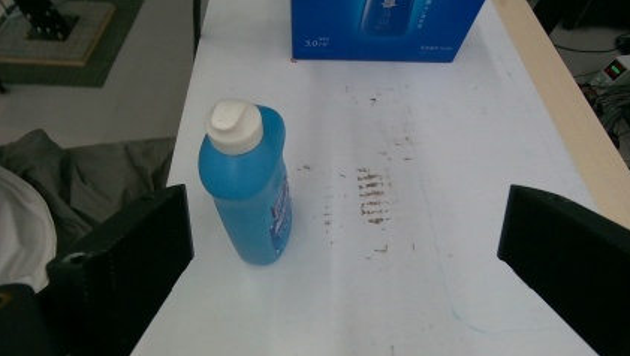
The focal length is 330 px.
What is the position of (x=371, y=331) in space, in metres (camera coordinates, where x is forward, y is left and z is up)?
(0.303, -0.053, -0.144)

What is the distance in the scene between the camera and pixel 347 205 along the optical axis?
0.367 metres

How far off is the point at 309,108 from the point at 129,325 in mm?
391

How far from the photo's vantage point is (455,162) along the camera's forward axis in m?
0.402

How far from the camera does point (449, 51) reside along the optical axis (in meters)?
0.472

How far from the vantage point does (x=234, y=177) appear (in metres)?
0.195

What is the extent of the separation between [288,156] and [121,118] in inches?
43.71

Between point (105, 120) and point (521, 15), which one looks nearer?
point (521, 15)

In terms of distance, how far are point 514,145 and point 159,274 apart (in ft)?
1.496

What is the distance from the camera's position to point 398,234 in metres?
0.352

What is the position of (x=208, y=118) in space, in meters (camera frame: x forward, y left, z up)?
(0.180, 0.059, 0.033)

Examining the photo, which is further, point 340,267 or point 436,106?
point 436,106

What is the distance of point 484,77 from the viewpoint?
0.479m

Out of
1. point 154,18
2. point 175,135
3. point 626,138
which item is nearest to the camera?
point 175,135

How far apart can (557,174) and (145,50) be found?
5.098ft

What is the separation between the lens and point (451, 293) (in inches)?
12.70

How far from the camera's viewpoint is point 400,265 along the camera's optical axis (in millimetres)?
335

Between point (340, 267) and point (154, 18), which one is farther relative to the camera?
point (154, 18)

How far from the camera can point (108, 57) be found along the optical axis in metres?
1.384

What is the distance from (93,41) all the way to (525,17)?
5.221ft

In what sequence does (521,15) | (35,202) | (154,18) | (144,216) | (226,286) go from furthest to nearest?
(154,18)
(521,15)
(35,202)
(226,286)
(144,216)

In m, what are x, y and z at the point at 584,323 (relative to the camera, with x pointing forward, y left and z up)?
(0.071, -0.059, -0.032)

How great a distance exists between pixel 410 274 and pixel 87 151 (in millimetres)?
504
